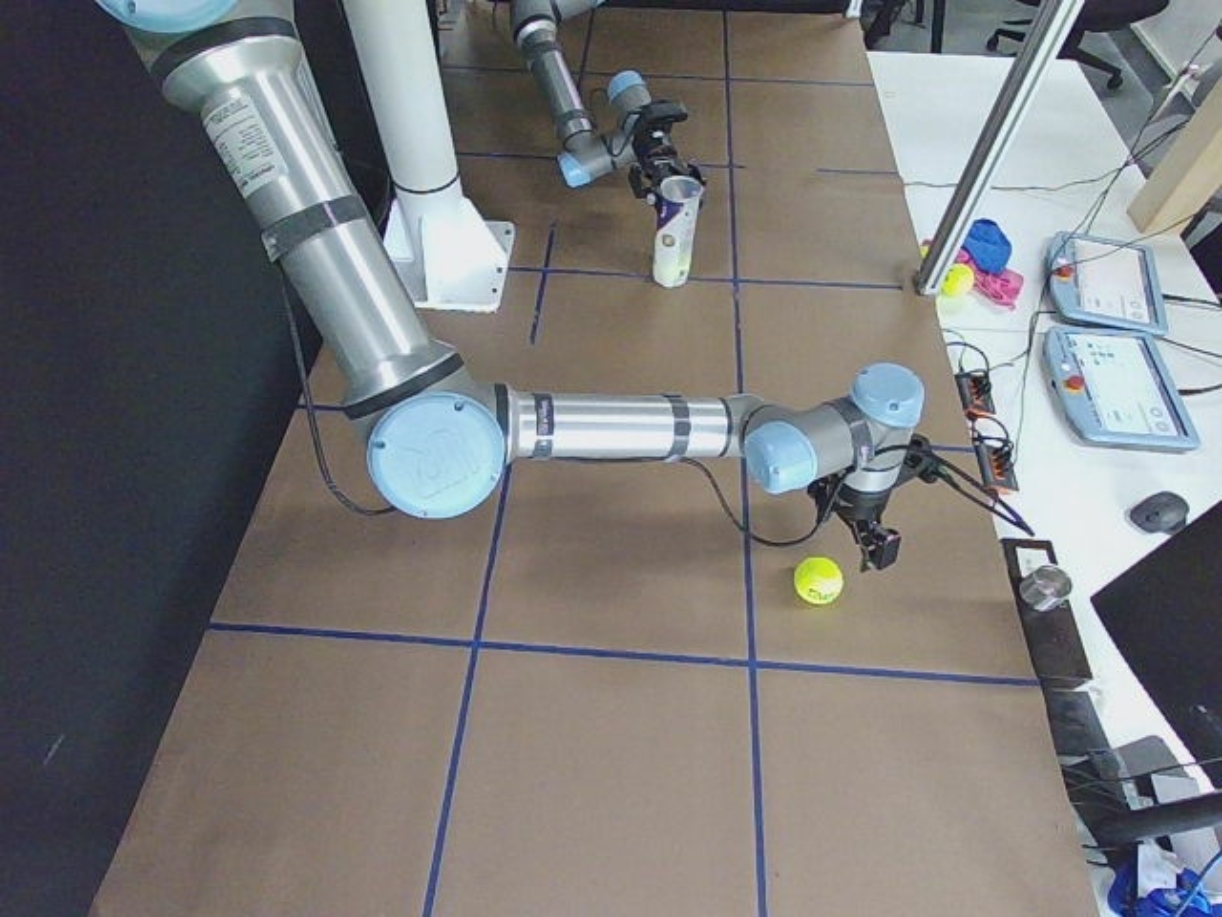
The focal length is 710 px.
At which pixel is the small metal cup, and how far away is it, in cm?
(1043, 587), 108.3 cm
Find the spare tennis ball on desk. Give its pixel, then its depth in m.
(959, 281), 1.548 m
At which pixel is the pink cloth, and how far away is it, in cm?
(1005, 287), 157.9 cm
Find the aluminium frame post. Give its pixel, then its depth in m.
(1041, 42), 1.029 m
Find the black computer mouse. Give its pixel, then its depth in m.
(1159, 512), 1.233 m
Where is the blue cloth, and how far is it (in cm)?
(986, 241), 167.9 cm
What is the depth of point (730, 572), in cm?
108.8
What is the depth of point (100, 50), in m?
0.821
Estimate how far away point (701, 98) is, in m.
1.872
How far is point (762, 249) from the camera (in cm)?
151.9
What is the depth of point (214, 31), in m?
0.515
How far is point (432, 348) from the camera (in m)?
0.625
